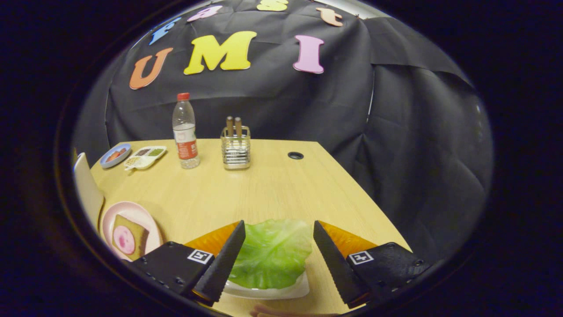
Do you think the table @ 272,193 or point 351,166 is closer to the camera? Closer: the table @ 272,193
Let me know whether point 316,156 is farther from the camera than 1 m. Nope.
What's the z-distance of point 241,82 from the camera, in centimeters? Point 241,82 sits about 56.6 cm away.
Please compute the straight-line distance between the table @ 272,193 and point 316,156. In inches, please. Straight line: 11.1 in.
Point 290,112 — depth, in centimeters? Looks like 70.7 cm.
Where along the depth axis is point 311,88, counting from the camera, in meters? Depth: 0.651 m.
